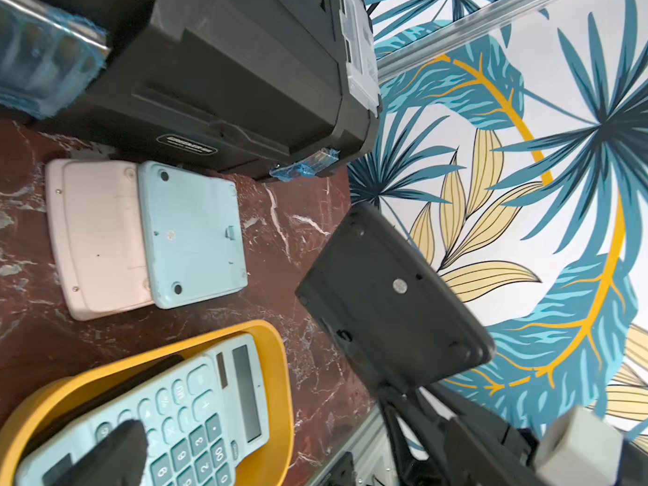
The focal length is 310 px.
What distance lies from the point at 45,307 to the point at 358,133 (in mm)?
314

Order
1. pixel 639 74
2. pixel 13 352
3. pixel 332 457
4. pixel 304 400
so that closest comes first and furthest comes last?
1. pixel 13 352
2. pixel 304 400
3. pixel 332 457
4. pixel 639 74

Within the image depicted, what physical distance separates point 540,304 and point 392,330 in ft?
1.790

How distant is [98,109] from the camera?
7.77 inches

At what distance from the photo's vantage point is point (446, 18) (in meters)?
0.690

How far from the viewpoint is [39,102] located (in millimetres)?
162

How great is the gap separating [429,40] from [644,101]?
0.389 meters

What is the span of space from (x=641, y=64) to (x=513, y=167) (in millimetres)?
224

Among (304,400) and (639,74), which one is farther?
(639,74)

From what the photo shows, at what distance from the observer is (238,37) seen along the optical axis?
0.599 feet

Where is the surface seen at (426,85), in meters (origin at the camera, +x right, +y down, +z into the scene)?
(0.230, -0.336, 0.755)

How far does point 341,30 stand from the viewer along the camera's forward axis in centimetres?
30.5

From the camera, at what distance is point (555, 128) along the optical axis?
637 mm

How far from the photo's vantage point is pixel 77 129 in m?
0.224

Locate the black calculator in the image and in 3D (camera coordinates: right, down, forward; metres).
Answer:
(391, 303), at (0.044, 0.038, 0.213)

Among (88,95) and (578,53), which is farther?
(578,53)

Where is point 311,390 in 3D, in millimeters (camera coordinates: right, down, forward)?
(-23, 225, 501)

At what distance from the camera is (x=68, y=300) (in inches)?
8.61
